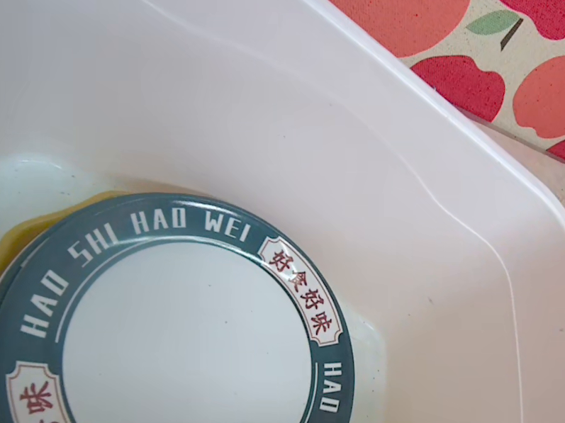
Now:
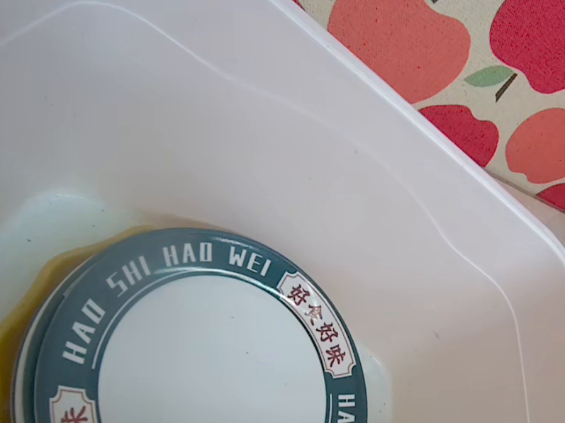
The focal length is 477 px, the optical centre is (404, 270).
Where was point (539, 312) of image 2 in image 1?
[534, 275]
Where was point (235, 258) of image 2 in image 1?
[212, 224]
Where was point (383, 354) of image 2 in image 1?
[376, 319]
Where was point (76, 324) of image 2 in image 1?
[35, 297]
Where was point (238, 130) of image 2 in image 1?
[202, 84]
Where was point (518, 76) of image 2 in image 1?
[524, 21]
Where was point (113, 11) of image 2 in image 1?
out of view
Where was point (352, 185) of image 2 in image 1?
[330, 142]
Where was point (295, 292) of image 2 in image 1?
[277, 258]
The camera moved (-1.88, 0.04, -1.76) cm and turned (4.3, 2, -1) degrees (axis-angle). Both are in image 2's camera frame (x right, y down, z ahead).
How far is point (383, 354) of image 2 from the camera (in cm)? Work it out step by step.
Same point in image 1: (376, 319)
Lens distortion: small
With the camera's turn undone = (376, 319) rotated by (-4.3, -2, 1) degrees = (358, 355)
Parallax in x = 358 - 383 = -25 px
Pixels from centre = 358 - 404 = -46 px
Depth = (focal length * move right - pixels from centre * move ahead) / parallax = (477 * (-1.88) - (-46) * (-1.76)) / (-25) = (-896.76 - 80.96) / (-25) = -977.72 / (-25) = 39.1 cm
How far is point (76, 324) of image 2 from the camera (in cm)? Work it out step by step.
Same point in image 1: (35, 297)
Lens distortion: small
With the camera's turn undone = (35, 297) rotated by (-4.3, -2, 1) degrees = (4, 328)
Parallax in x = 4 - 76 = -72 px
Pixels from centre = 4 - 404 = -400 px
Depth = (focal length * move right - pixels from centre * move ahead) / parallax = (477 * (-1.88) - (-400) * (-1.76)) / (-72) = (-896.76 - 704) / (-72) = -1600.76 / (-72) = 22.2 cm
